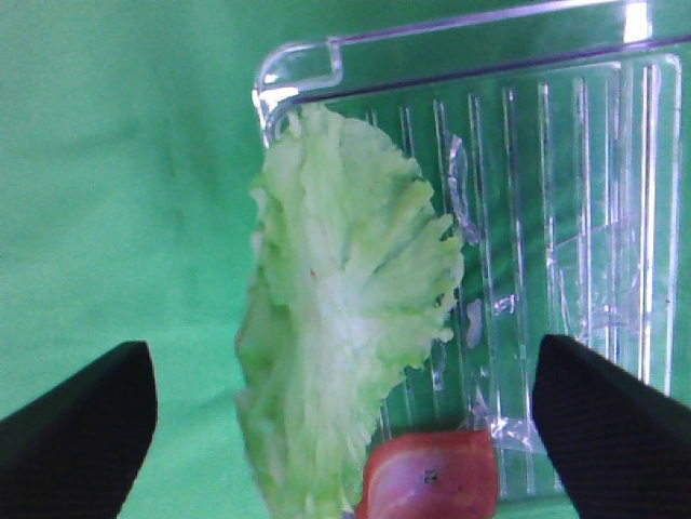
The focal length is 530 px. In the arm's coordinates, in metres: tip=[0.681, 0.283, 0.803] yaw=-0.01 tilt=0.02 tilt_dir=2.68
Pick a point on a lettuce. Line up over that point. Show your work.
Lettuce: pixel (346, 325)
Going straight down, the gripper lands at: (344, 284)
Error right in the picture ≈ 0.001 m
Error up in the picture ≈ -0.015 m
Picture right, in the arm's axes = (cos(yaw), sin(yaw)) = (cos(-0.01), sin(-0.01)) = (1.000, -0.010)
Picture up, in the arm's axes = (-sin(yaw), cos(yaw)) = (0.010, 1.000)
Move = error right × picture right + error up × picture up = 0.001 × (1.000, -0.010) + (-0.015) × (0.010, 1.000) = (0.001, -0.015) m
New position = tip + move = (0.681, 0.283) + (0.001, -0.015) = (0.682, 0.268) m
Distance to move = √(0.001² + (-0.015)²) = 0.015 m
Lined up already (within 0.02 m)? 0.015 < 0.02, so yes
